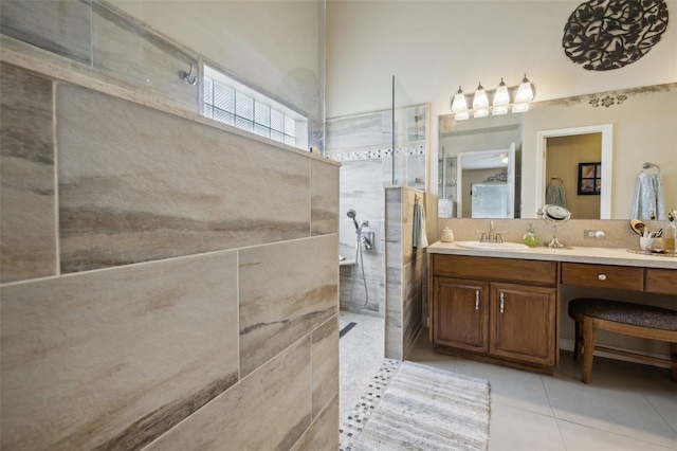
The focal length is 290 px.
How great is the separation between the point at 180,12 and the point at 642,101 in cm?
300

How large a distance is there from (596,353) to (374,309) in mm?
1844

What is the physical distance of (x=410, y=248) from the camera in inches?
92.5

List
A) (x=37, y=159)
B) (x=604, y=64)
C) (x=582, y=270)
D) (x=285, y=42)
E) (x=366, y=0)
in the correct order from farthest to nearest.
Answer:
(x=366, y=0) > (x=604, y=64) > (x=582, y=270) > (x=285, y=42) > (x=37, y=159)

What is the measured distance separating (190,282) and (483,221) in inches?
103

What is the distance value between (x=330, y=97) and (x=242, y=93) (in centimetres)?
275

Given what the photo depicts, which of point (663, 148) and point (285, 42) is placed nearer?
point (285, 42)

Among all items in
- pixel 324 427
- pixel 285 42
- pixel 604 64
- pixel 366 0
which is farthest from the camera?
pixel 366 0

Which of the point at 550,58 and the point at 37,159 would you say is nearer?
the point at 37,159

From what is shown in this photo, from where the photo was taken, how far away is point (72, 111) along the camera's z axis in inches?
12.6

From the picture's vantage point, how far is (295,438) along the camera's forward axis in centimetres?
74

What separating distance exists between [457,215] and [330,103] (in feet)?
6.12

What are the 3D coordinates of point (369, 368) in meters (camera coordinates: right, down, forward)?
(0.23, 1.03, 2.07)

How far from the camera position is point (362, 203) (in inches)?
124

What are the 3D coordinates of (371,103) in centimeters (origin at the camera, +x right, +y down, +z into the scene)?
(36, -131, 307)

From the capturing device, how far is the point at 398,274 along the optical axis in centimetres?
215

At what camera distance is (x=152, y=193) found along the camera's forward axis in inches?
16.0

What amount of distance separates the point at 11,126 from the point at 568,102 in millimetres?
3069

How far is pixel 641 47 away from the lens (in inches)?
82.3

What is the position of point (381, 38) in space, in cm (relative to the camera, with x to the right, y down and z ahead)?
(44, -190, 292)

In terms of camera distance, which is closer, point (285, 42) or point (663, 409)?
point (285, 42)

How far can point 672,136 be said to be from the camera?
2.03 metres

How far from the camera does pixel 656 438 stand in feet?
4.70
